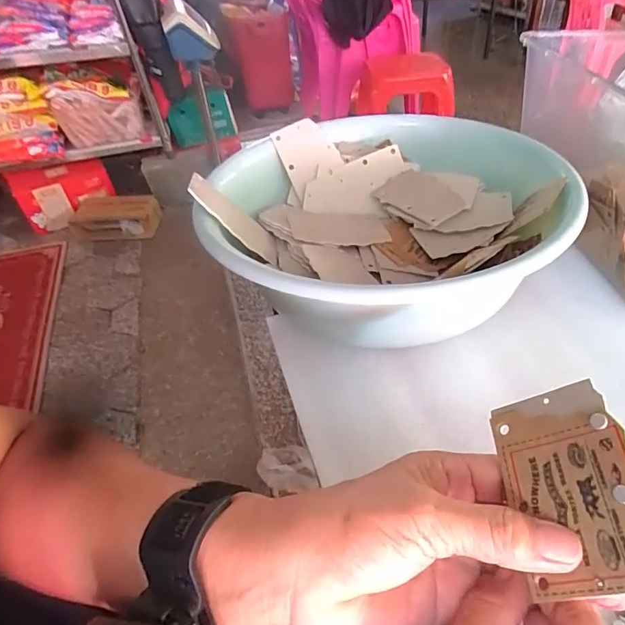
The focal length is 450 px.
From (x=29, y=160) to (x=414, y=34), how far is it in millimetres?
1684

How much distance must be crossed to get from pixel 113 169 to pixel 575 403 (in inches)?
90.88

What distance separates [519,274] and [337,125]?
11.28 inches

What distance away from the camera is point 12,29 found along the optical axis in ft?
5.58

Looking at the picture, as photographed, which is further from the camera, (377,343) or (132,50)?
(132,50)

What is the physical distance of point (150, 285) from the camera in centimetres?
172.8

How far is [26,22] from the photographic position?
1692 mm

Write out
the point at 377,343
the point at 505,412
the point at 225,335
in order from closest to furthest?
the point at 505,412 < the point at 377,343 < the point at 225,335

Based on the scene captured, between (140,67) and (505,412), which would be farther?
(140,67)

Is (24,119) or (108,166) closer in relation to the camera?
(24,119)

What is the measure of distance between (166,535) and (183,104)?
6.681 feet

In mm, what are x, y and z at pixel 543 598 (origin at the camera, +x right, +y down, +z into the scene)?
(95, 117, 171)

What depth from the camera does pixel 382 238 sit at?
0.39 meters

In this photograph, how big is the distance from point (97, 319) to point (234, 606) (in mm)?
1535

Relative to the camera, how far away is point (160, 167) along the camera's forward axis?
6.483 feet

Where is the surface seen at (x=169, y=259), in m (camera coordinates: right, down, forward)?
(-0.523, -0.197, 1.807)

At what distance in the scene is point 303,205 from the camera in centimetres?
45.5

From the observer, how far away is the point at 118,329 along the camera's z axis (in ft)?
5.06

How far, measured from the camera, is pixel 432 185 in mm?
427

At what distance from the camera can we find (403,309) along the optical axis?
28.5 cm

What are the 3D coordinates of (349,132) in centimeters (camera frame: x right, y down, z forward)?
(4.4, -19.1, 48.5)

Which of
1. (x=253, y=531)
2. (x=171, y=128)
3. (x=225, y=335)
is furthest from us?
(x=171, y=128)

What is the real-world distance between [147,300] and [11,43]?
0.99 metres
